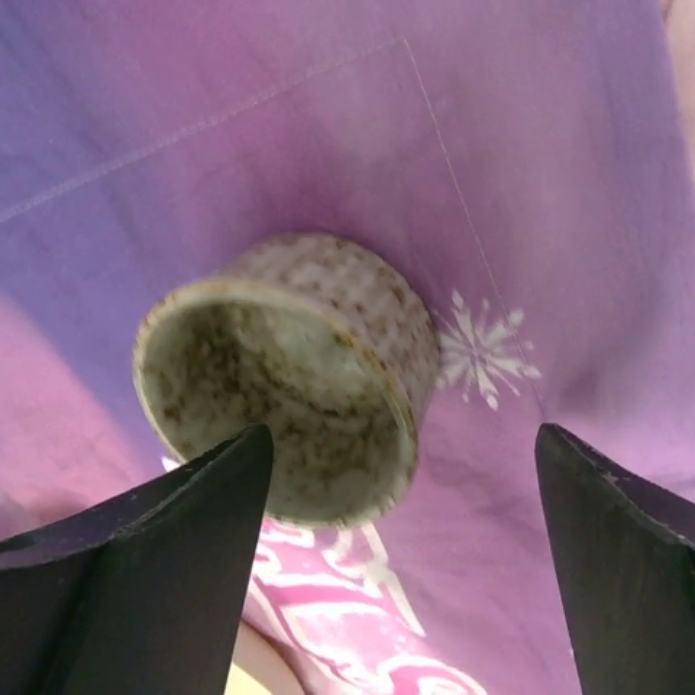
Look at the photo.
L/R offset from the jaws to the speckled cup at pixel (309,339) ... 2.6 cm left
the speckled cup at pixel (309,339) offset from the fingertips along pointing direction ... 2.3 cm
